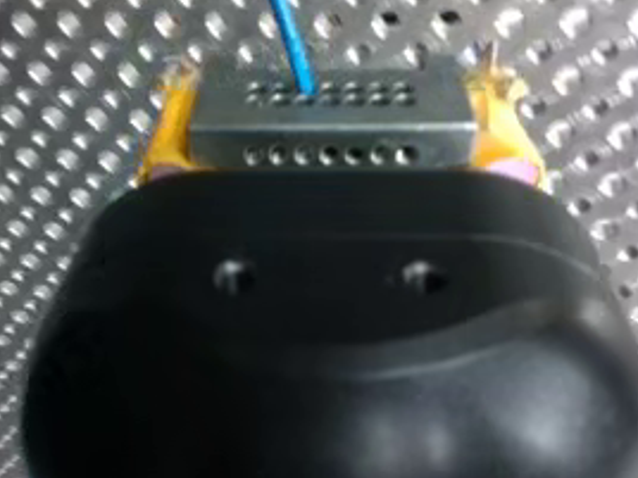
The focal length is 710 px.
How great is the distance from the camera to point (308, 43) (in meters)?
0.254

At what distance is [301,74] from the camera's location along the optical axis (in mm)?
125

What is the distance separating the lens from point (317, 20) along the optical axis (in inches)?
9.75

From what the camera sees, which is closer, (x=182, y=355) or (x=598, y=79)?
(x=182, y=355)

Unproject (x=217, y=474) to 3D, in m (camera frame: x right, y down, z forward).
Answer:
(-0.009, 0.022, 0.067)

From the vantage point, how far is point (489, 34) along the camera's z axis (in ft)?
0.778

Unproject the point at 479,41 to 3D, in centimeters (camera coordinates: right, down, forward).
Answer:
(5.4, -6.6, 23.9)

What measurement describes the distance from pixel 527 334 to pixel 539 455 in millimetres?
12

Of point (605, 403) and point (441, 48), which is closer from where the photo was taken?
point (605, 403)

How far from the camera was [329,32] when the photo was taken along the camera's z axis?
0.250 m

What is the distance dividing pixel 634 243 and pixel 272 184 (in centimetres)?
22.0

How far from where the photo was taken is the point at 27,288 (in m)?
0.369

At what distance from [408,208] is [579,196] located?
0.650 feet

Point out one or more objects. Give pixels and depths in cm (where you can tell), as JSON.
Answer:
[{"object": "grey metal connector", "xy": [324, 124], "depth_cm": 11.7}, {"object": "blue cable", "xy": [282, 10]}]

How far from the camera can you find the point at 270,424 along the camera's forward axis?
67mm

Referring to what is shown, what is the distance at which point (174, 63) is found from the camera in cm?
26.9

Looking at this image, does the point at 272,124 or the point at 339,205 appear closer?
the point at 339,205
